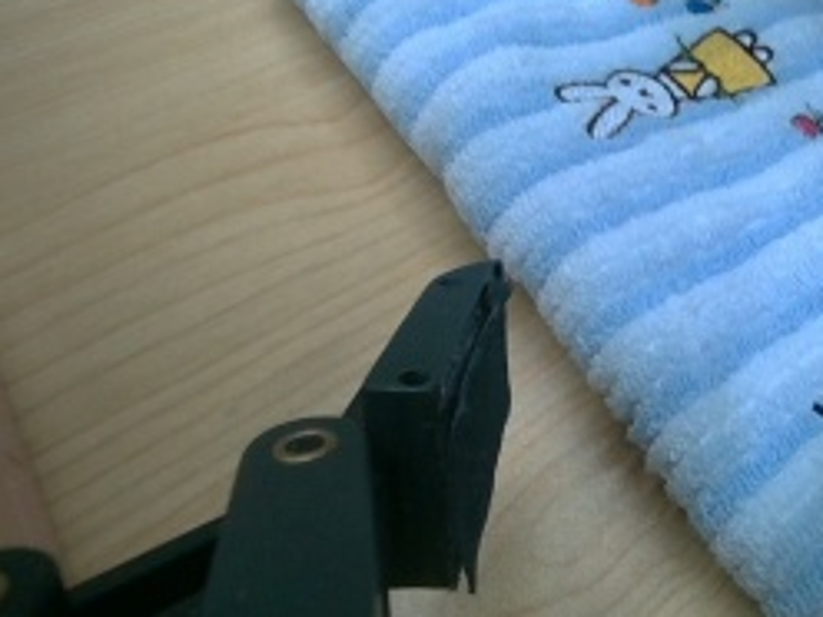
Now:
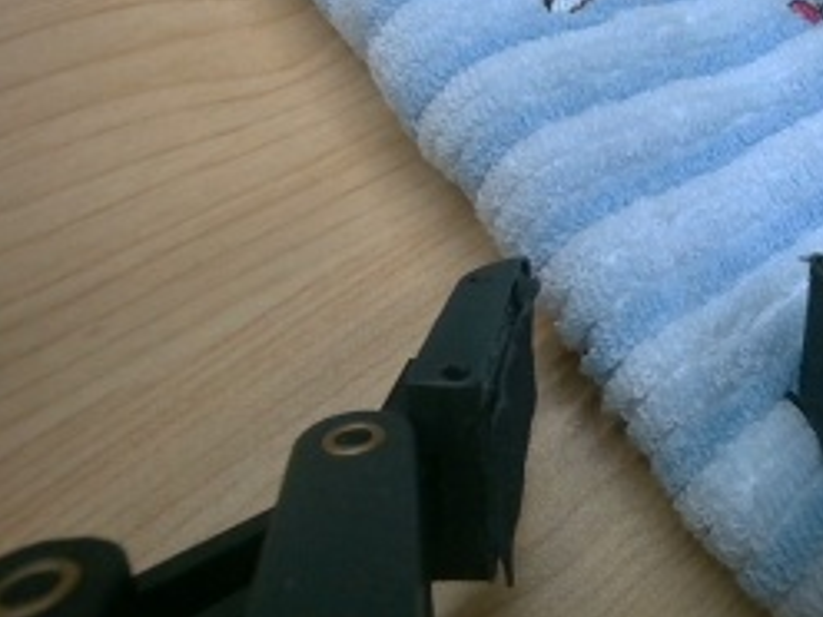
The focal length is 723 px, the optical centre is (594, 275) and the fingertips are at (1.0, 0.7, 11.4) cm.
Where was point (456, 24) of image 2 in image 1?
[516, 153]
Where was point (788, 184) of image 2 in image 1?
[791, 280]
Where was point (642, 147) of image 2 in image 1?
[672, 252]
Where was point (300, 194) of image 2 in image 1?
[389, 291]
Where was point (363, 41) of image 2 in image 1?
[440, 165]
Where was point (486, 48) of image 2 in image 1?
[541, 171]
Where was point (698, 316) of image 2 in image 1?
[720, 391]
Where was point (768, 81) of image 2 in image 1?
[775, 190]
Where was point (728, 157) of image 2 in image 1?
[741, 258]
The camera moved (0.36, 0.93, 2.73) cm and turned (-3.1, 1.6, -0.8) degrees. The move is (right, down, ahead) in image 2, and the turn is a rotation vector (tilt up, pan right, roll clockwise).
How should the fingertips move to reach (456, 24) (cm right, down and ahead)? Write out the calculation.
Match in image 1: (516, 153)
Lens distortion: small
With the camera's turn undone = (516, 153) rotated by (3.1, -1.6, 0.8) degrees = (497, 111)
Parallax in y = 111 - 24 = 87 px
Pixels from centre = 111 - 275 = -164 px
Depth = (focal length × move down - pixels from centre × move ahead) / parallax = (723 × 0.93 - (-164) × 2.73) / 87 = (672.39 - (-447.72)) / 87 = 1120.11 / 87 = 12.9 cm
Right of the camera = (x - centre x) × depth / focal length = (456 - 594) × 12.9 / 723 = -2.5 cm
Down from the camera = (y - centre y) × depth / focal length = (24 - 275) × 12.9 / 723 = -4.5 cm
From the fingertips = (right, down, depth) - fingertips = (-2.5, -4.5, 12.9) - (1.0, 0.7, 11.4) = (-3.5, -5.2, 1.5) cm
Would the fingertips close on that exact spot? no
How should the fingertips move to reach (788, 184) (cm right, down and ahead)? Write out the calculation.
Match in image 1: (791, 280)
Lens distortion: small
With the camera's turn undone = (791, 280) rotated by (3.1, -1.6, 0.8) degrees = (770, 244)
Parallax in y = 244 - 184 = 60 px
Pixels from centre = 244 - 275 = -31 px
Depth = (focal length × move down - pixels from centre × move ahead) / parallax = (723 × 0.93 - (-31) × 2.73) / 60 = (672.39 - (-84.63)) / 60 = 757.02 / 60 = 12.6 cm
Right of the camera = (x - centre x) × depth / focal length = (788 - 594) × 12.6 / 723 = 3.4 cm
Down from the camera = (y - centre y) × depth / focal length = (184 - 275) × 12.6 / 723 = -1.6 cm
From the fingertips = (right, down, depth) - fingertips = (3.4, -1.6, 12.6) - (1.0, 0.7, 11.4) = (2.4, -2.3, 1.2) cm
Would the fingertips close on that exact spot? no
